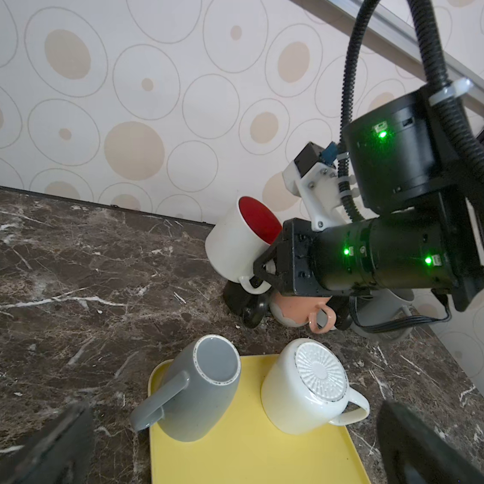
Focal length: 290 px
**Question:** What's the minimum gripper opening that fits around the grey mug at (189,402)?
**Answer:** About 0.071 metres, judging by the image.

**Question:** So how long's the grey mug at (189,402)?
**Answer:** I'd put the grey mug at (189,402) at 0.117 metres.

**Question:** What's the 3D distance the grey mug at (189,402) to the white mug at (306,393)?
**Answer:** Close to 0.133 metres.

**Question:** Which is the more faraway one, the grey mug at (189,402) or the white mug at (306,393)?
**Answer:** The white mug lies farther out.

